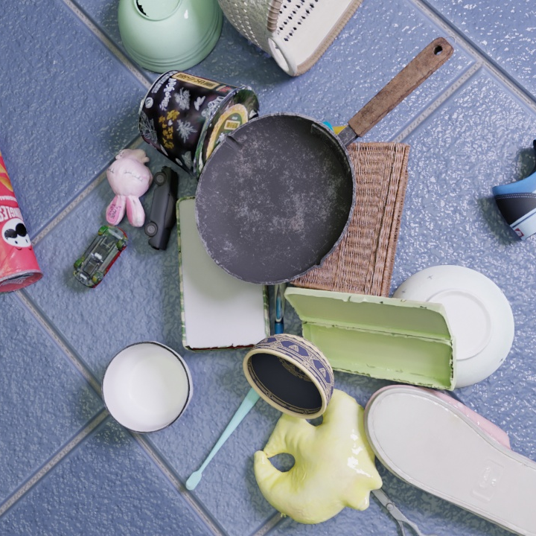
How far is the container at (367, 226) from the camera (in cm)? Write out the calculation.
Endpoints: (364, 142), (339, 291)
Physical size ~ 18.6 cm
Apparent size = sqrt((364 - 339)**2 + (291 - 142)**2) = 151 px
Focal length ~ 680 px
Distance from the camera = focal length * physical size / apparent size = 680 * 18.6 / 151 = 83.8 cm
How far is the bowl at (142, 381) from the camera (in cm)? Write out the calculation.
Endpoints: (147, 341), (147, 432)
Physical size ~ 11.8 cm
Apparent size = 432 - 341 = 91 px
Distance from the camera = focal length * physical size / apparent size = 680 * 11.8 / 91 = 88.2 cm
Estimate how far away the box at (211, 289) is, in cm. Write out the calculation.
Endpoints: (192, 197), (201, 349)
Physical size ~ 19.9 cm
Apparent size = sqrt((201 - 192)**2 + (349 - 197)**2) = 152 px
Distance from the camera = focal length * physical size / apparent size = 680 * 19.9 / 152 = 89.0 cm
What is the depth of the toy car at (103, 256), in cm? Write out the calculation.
Endpoints: (119, 228), (80, 282)
Physical size ~ 9.1 cm
Apparent size = sqrt((119 - 80)**2 + (282 - 228)**2) = 67 px
Distance from the camera = focal length * physical size / apparent size = 680 * 9.1 / 67 = 92.4 cm
